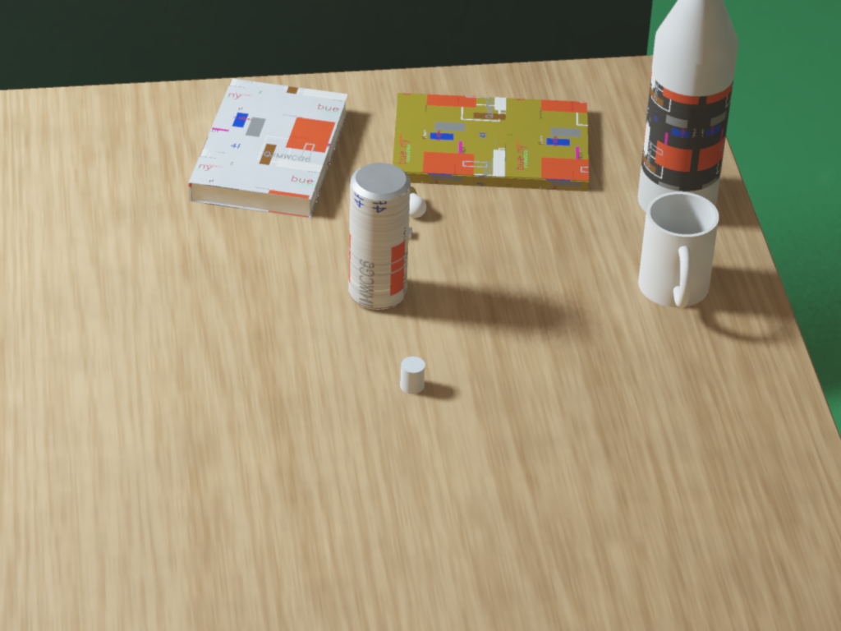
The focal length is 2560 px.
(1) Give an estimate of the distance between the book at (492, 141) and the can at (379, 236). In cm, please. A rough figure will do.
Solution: 28
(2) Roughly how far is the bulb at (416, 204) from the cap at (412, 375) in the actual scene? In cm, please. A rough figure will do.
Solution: 25
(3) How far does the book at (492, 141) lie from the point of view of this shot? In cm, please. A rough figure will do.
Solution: 251
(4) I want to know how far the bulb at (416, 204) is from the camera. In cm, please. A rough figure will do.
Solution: 242
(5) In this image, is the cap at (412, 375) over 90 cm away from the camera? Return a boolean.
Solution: true
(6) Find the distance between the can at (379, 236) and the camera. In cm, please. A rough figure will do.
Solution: 227
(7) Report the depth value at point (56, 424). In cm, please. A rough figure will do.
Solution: 220
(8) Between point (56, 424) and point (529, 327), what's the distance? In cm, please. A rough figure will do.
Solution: 44
